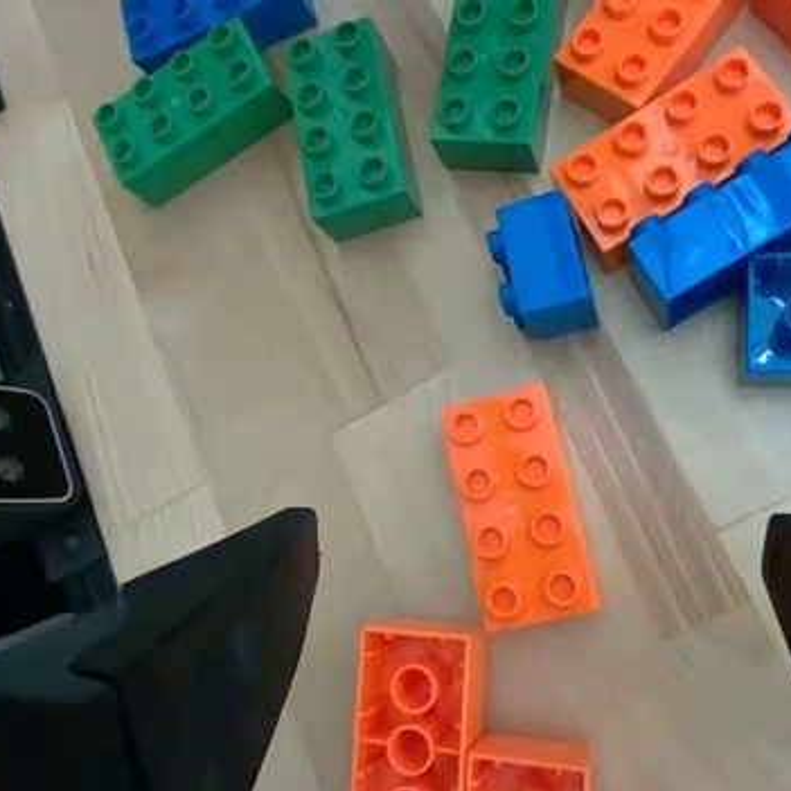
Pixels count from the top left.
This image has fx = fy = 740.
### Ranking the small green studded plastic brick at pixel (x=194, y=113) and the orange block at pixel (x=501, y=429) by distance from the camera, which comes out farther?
the small green studded plastic brick

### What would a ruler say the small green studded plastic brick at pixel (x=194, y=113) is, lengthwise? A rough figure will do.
6 centimetres

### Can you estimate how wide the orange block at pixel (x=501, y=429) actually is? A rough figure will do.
3 centimetres

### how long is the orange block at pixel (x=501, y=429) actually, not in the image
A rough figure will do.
6 centimetres

